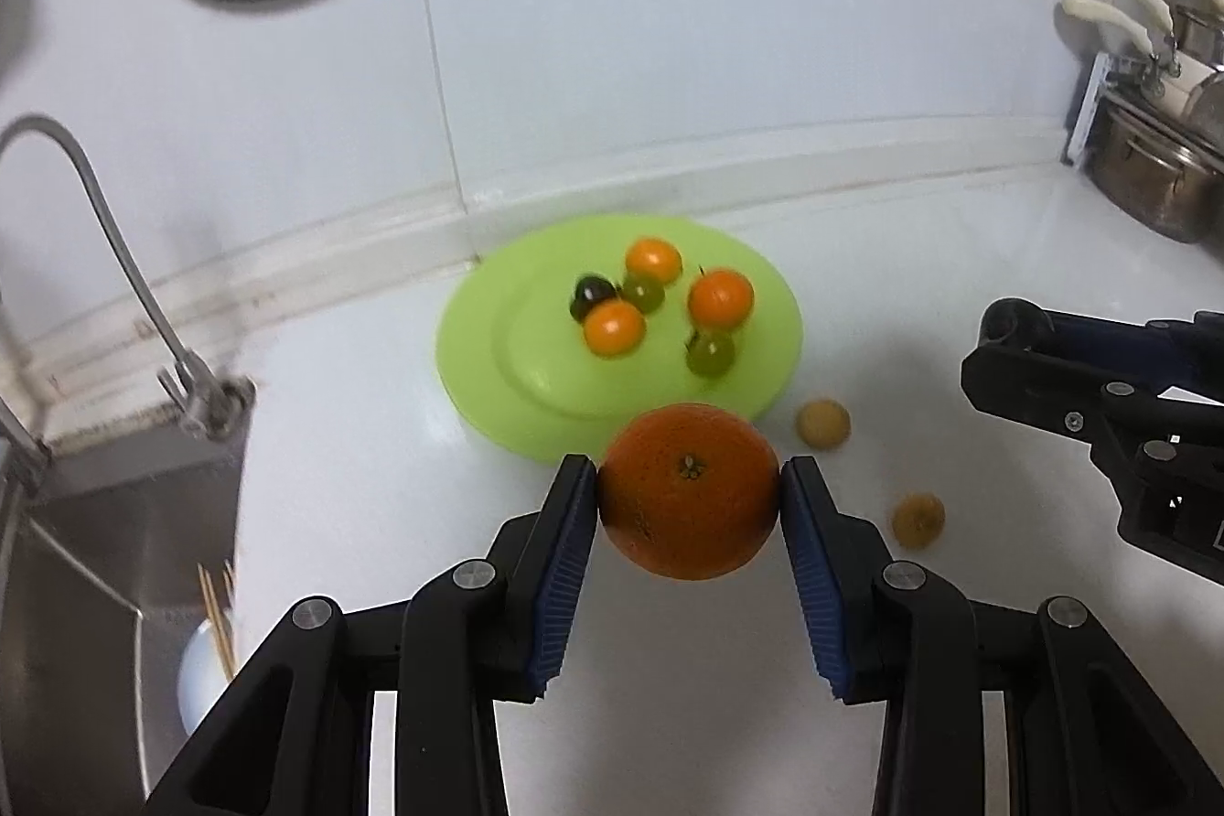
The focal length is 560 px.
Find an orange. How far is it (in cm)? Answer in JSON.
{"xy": [686, 480], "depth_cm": 10.5}
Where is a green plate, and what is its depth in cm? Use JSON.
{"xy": [519, 369], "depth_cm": 31.6}
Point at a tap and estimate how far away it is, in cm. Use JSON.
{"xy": [209, 406], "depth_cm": 27.3}
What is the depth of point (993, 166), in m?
0.557
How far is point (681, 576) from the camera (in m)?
0.107
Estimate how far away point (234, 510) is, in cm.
23.7
